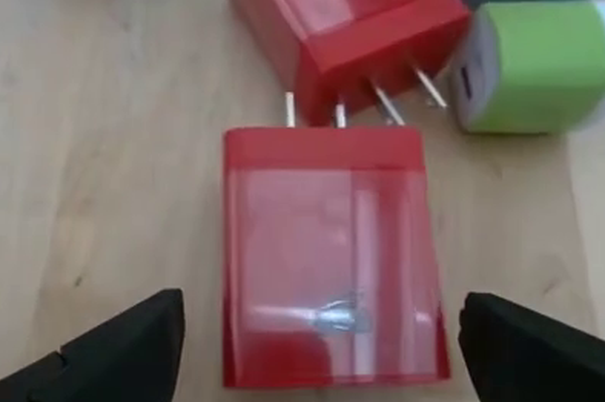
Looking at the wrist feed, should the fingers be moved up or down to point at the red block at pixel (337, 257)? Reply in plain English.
Up in the wrist-cam view.
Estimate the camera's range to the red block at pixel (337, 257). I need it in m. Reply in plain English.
0.095 m from the camera.
